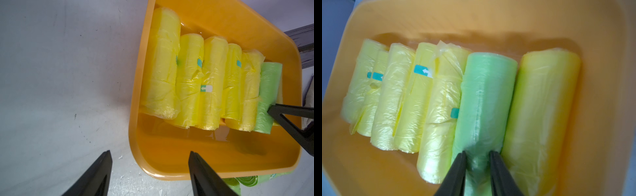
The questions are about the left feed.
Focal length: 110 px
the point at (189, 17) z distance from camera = 20.2cm
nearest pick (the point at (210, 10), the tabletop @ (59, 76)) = the tabletop @ (59, 76)
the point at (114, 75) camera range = 16.9cm
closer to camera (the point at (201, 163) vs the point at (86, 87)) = the point at (201, 163)
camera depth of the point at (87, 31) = 15.8cm
